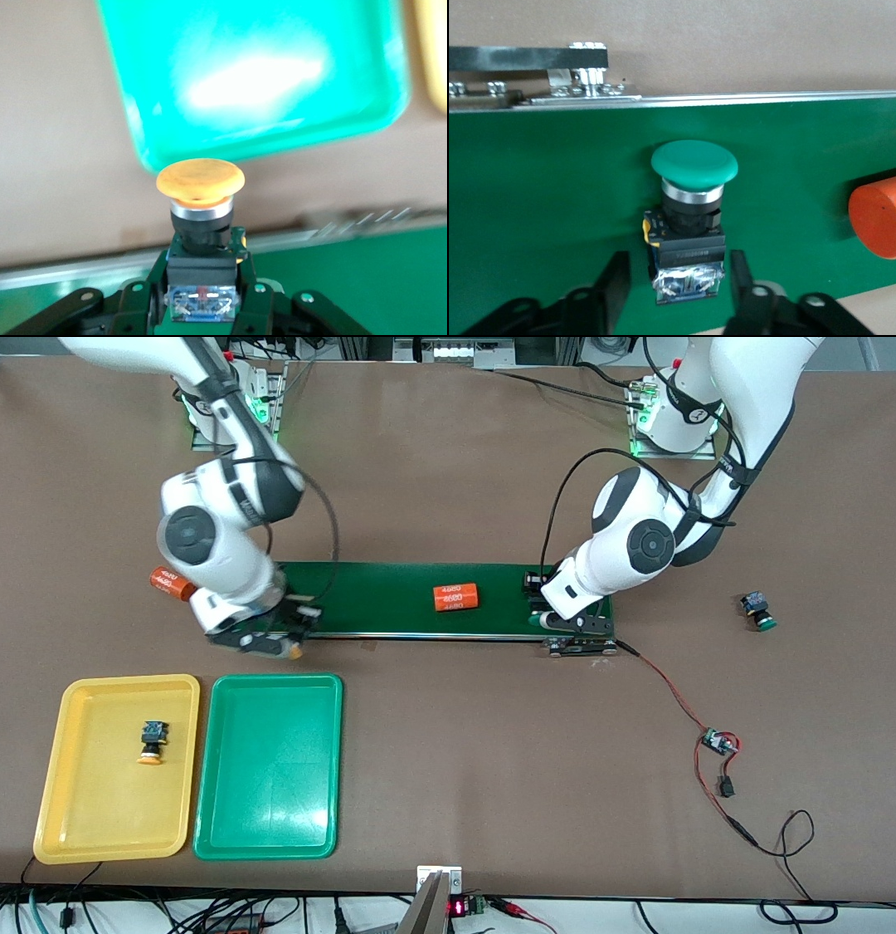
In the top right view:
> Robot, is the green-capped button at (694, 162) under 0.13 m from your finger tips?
Yes
